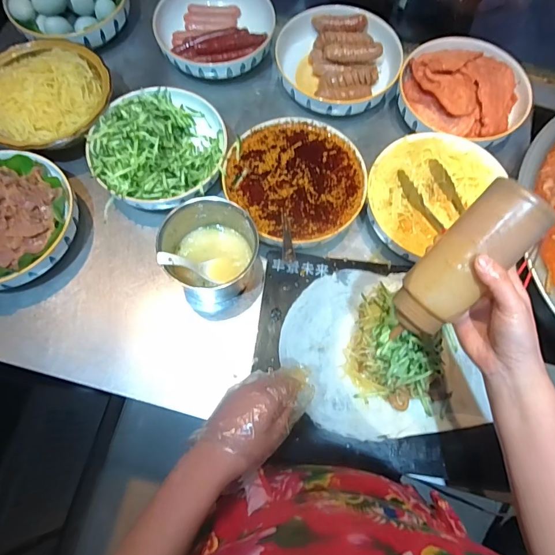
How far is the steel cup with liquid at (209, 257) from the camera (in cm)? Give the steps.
Opposite edges: (177, 207), (243, 293)
Real size: about 16.4 cm
Size in the image = sqrt((243 - 177)^2 + (293 - 207)^2) = 108 px
Focal length: about 410 px
Depth = focal length * real size / size in the image = 410 * 16.4 / 108 = 62.3 cm
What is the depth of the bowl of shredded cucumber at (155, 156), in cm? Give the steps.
Opposite edges: (85, 146), (227, 146)
Real size: about 23.5 cm
Size in the image = 227 - 85 = 142 px
Depth = focal length * real size / size in the image = 410 * 23.5 / 142 = 67.9 cm
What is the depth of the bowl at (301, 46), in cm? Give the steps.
Opposite edges: (275, 60), (402, 60)
Real size: about 23.9 cm
Size in the image = 402 - 275 = 127 px
Depth = focal length * real size / size in the image = 410 * 23.9 / 127 = 77.2 cm
